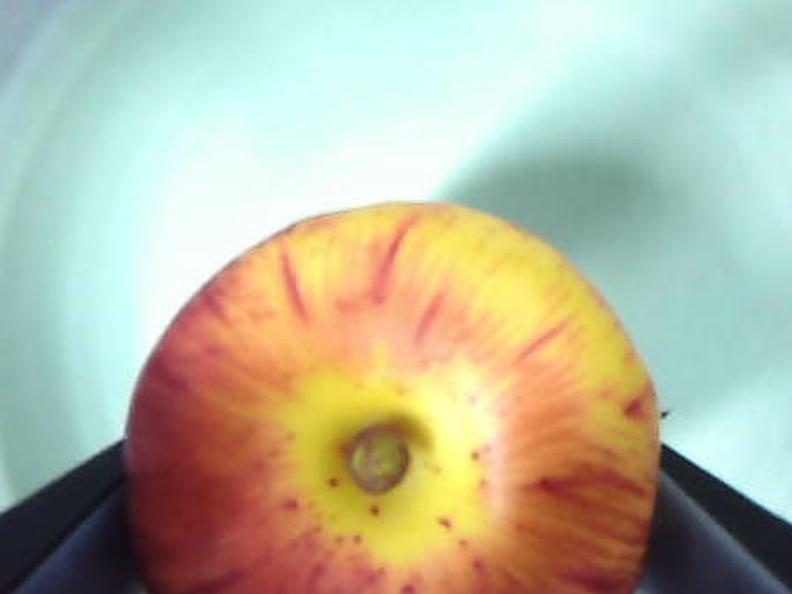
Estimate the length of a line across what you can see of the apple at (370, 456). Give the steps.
Real span ≈ 6.2 cm
Edges: (125, 458), (657, 454)
Span in the image = √((657 − 125)² + (458 − 454)²) = 532 px
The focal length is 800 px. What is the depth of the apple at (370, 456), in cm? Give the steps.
Depth = focal length × real span ÷ span in the image = 800 × 6.2 ÷ 532 = 9.3 cm
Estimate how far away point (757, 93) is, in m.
0.159
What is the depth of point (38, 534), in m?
0.088
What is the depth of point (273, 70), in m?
0.177
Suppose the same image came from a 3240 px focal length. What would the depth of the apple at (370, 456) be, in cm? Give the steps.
Depth = focal length × real span ÷ span in the image = 3240 × 6.2 ÷ 532 = 37.8 cm
